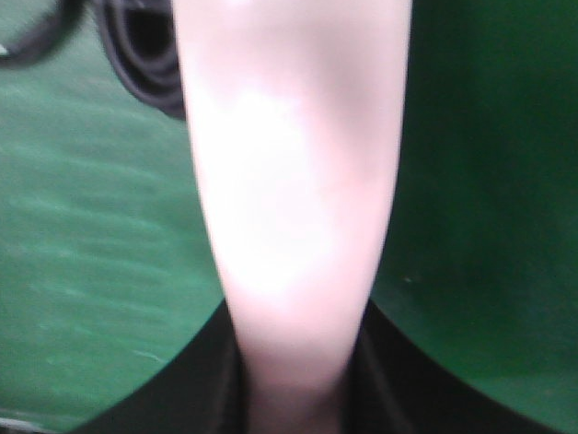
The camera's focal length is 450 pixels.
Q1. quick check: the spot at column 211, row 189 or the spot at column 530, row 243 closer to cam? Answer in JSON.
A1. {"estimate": "spot at column 211, row 189"}

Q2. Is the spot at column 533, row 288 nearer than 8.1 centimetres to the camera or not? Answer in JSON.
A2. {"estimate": false}

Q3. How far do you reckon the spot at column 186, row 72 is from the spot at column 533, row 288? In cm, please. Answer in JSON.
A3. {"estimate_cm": 15.7}

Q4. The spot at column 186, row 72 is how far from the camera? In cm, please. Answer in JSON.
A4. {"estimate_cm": 8.2}

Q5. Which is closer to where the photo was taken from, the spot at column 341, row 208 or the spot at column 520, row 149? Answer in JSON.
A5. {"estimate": "spot at column 341, row 208"}

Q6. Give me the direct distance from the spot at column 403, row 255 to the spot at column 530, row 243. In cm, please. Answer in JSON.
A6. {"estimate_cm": 4.5}

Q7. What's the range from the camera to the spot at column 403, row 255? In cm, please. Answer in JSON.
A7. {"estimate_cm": 17.4}

